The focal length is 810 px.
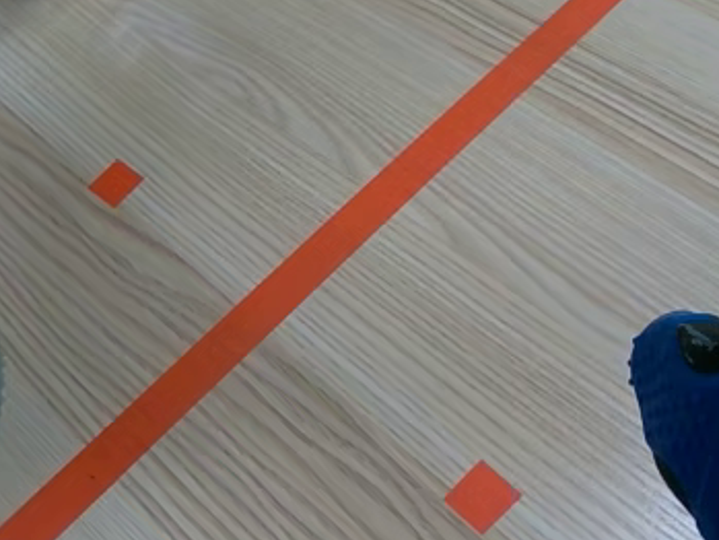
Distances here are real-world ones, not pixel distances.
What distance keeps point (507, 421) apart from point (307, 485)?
0.256 ft

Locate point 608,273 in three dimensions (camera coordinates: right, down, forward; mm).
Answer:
(102, 1, 326)

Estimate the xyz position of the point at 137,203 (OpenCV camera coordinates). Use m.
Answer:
(-0.101, -0.030, 0.373)

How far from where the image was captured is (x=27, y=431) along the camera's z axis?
320 mm

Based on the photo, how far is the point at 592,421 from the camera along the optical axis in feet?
0.97

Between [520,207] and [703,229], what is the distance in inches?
3.01

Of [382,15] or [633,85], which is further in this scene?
[382,15]

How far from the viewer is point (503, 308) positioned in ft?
1.06

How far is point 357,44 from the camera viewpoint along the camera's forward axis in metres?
0.41

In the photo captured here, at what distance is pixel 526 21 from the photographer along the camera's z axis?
1.328 ft

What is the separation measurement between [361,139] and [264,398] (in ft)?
0.43

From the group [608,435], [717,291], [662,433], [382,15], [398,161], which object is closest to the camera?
[662,433]

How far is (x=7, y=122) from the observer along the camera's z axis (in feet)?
1.34

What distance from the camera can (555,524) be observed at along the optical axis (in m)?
0.28

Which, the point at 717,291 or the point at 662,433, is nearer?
the point at 662,433

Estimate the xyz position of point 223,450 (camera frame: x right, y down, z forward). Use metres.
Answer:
(-0.052, 0.069, 0.306)

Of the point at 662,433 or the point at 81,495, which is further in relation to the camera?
the point at 81,495

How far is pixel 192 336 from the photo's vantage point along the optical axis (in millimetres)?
333

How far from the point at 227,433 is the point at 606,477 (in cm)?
14.3

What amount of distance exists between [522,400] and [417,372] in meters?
0.04

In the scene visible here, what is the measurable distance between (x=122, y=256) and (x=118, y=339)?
0.04 meters

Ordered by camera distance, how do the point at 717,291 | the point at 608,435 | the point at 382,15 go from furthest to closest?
the point at 382,15 > the point at 717,291 > the point at 608,435

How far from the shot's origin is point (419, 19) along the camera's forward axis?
16.31 inches
